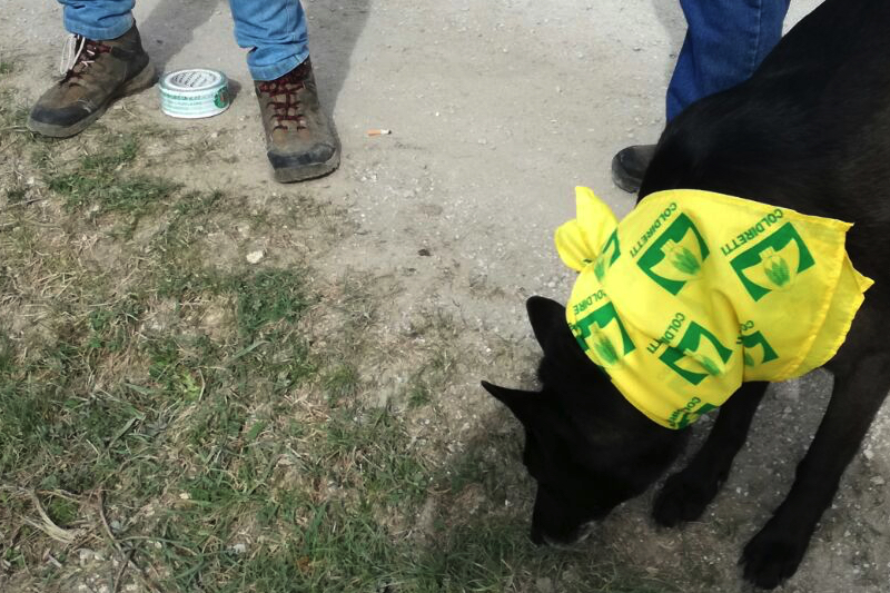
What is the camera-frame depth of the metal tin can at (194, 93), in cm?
416.4
